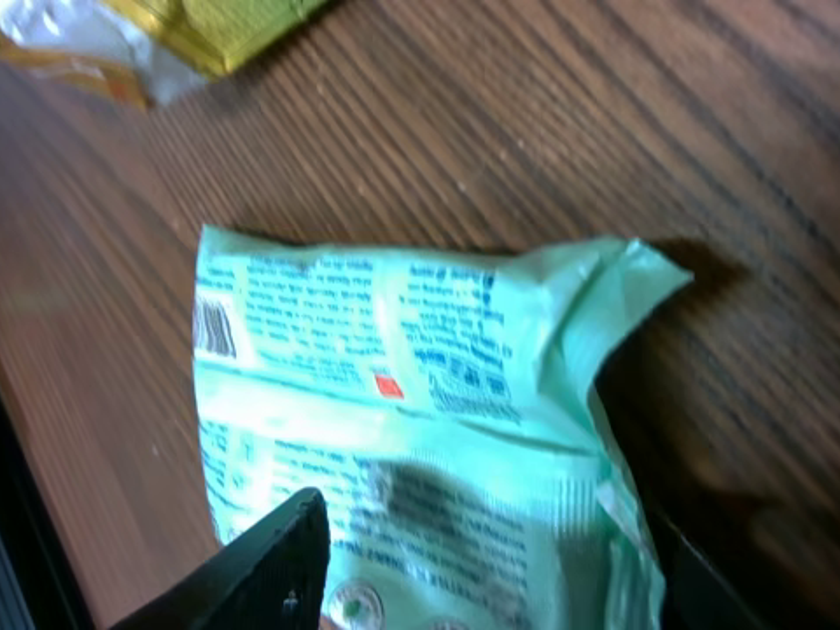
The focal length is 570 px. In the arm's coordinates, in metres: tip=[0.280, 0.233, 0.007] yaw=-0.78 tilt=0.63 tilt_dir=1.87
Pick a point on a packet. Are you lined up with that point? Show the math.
Packet: pixel (398, 364)
Going straight down, the gripper lands at: (479, 519)
Offset right in the picture ≈ -0.016 m
Offset up in the picture ≈ 0.025 m
Picture right, in the arm's axes = (cos(yaw), sin(yaw)) = (cos(-0.78), sin(-0.78)) = (0.711, -0.703)
Picture up, in the arm's axes = (-sin(yaw), cos(yaw)) = (0.703, 0.711)
Move = offset right × picture right + offset up × picture up = -0.016 × (0.711, -0.703) + 0.025 × (0.703, 0.711) = (0.006, 0.029) m
Target = tip + move = (0.280, 0.233) + (0.006, 0.029) = (0.286, 0.262) m
Length of the move = √(0.006² + 0.029²) = 0.030 m
Lined up (within 0.02 m)? 0.030 ≥ 0.02, so no
